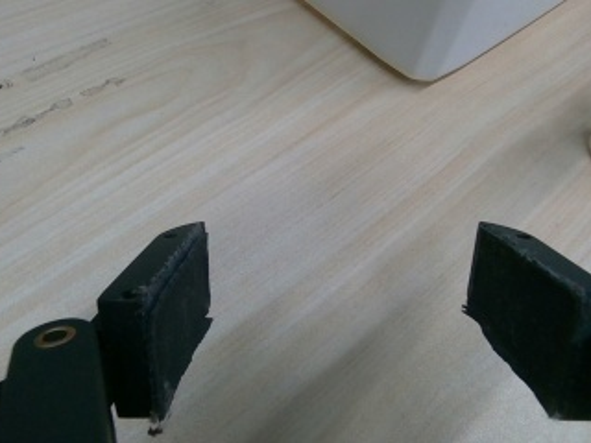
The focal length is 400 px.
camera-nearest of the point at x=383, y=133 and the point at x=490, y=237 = point at x=490, y=237
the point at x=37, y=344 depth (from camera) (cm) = 6.4
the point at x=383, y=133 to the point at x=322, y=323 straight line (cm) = 8.5
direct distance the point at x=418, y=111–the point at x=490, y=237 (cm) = 10.2
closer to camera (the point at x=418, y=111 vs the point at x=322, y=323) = point at x=322, y=323
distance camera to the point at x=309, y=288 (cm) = 13.4
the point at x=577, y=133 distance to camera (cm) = 17.5
